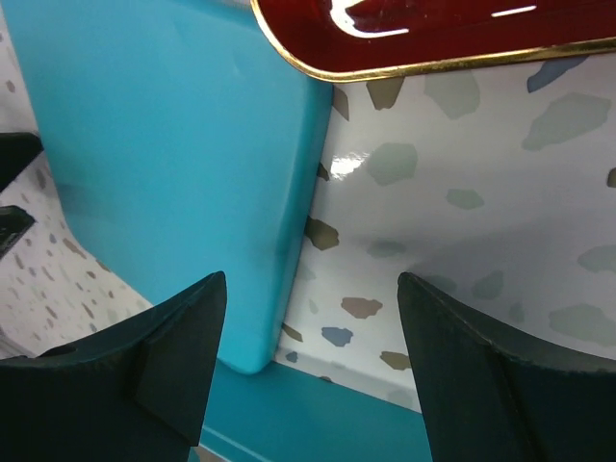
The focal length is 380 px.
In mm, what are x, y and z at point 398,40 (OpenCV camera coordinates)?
(24, -57, 110)

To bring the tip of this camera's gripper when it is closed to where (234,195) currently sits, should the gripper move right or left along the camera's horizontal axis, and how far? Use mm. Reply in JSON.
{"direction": "left", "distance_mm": 33}

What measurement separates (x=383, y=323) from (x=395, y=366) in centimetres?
2.4

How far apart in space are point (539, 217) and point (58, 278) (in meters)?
0.413

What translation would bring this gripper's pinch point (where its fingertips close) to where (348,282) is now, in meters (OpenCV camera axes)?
(0.016, 0.002, 0.018)

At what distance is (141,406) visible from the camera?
0.252 feet

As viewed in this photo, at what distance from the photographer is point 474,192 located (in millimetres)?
122

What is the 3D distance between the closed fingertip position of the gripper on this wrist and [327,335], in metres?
0.053

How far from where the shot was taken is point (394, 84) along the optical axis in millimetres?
120

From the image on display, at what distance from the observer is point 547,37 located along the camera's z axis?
0.284 feet

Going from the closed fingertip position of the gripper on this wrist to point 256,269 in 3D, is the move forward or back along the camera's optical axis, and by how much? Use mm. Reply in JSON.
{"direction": "forward", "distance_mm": 24}

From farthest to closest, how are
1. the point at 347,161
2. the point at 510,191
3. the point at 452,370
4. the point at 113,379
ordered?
the point at 347,161 → the point at 510,191 → the point at 452,370 → the point at 113,379

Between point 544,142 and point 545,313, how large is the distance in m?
0.058

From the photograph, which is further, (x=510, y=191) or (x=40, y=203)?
(x=40, y=203)

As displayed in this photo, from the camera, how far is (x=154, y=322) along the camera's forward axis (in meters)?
0.093

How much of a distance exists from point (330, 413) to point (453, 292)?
0.306ft

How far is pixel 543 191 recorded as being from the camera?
111 millimetres

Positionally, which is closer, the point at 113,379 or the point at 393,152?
the point at 113,379

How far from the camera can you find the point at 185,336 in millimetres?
102

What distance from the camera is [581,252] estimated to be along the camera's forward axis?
113mm

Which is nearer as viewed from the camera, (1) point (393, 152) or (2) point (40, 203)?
(1) point (393, 152)

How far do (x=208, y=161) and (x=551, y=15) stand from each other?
126 mm

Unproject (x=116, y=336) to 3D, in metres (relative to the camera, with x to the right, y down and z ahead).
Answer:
(-0.045, 0.022, 0.084)

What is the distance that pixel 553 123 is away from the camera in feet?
0.335

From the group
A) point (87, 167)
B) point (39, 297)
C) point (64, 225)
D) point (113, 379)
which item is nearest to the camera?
point (113, 379)

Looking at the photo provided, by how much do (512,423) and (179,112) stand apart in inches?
6.11

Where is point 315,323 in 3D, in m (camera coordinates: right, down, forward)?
(0.000, 0.044, 0.192)
